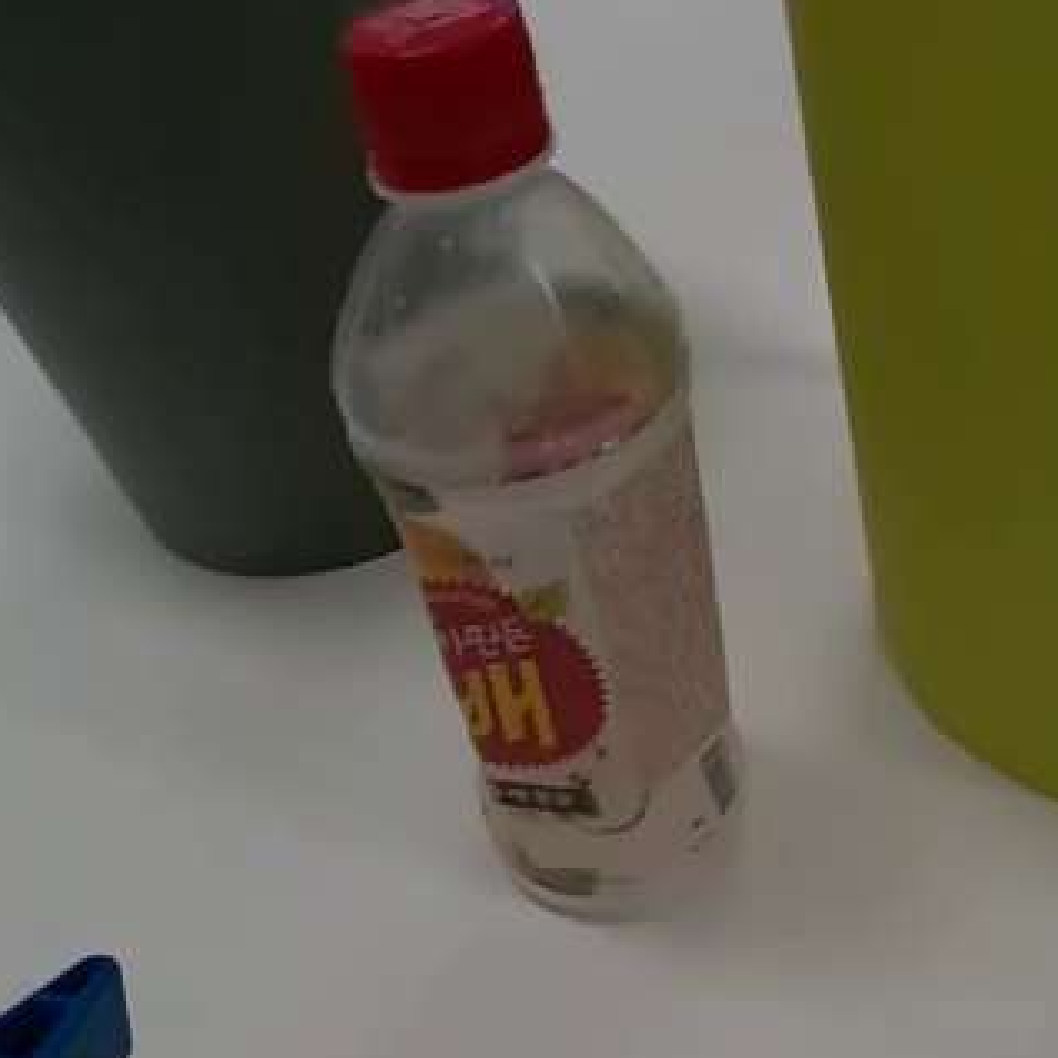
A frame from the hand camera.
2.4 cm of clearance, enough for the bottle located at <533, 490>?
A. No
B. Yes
A

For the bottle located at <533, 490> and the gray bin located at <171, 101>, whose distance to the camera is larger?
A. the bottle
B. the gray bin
B

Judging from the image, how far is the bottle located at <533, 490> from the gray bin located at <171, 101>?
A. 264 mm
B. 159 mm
B

